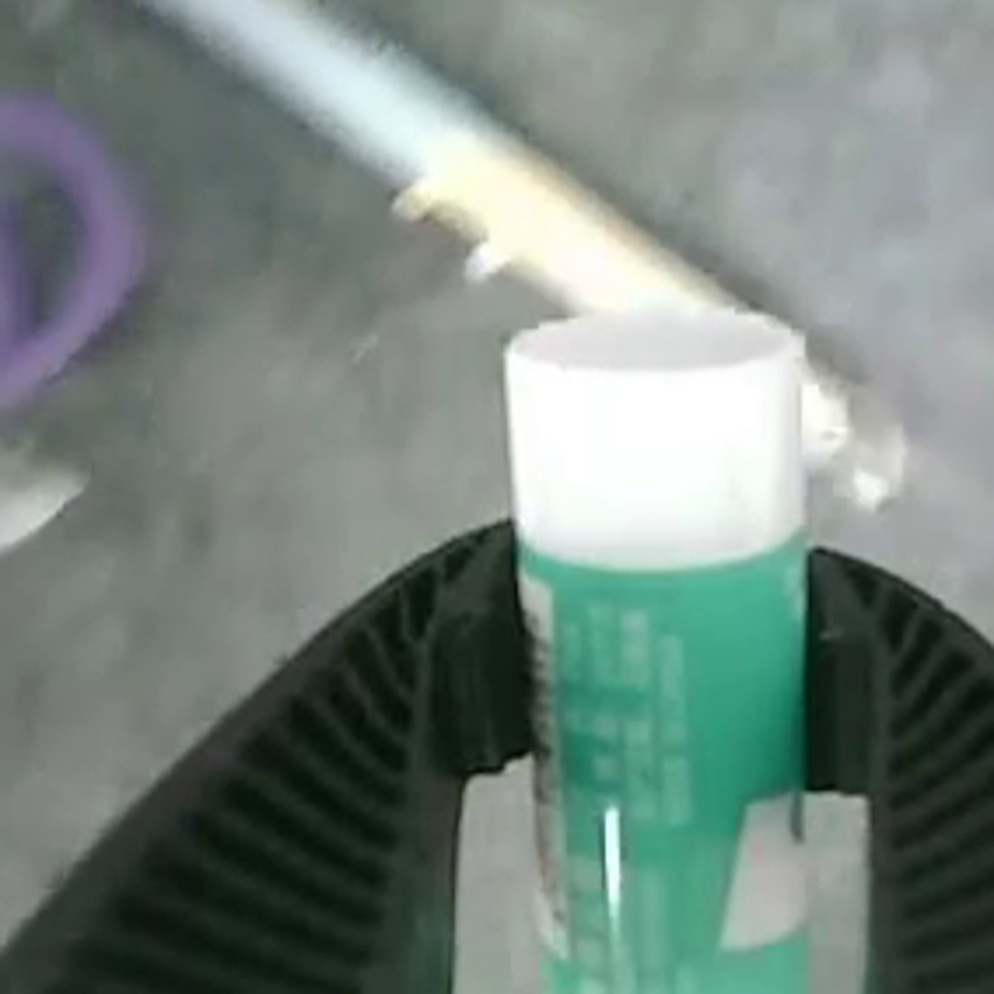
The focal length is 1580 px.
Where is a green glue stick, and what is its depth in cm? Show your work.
Pixel: (656, 649)
Edge pixels: (535, 743), (801, 736)
Size in the image = √((801 − 535)² + (743 − 736)²) = 266 px
Actual size ≈ 2.0 cm
Distance = focal length × actual size ÷ size in the image = 1580 × 2.0 ÷ 266 = 11.9 cm
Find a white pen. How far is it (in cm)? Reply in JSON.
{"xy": [369, 120], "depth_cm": 22.3}
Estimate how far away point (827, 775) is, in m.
0.12
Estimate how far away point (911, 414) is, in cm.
24.2
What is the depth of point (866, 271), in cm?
23.7
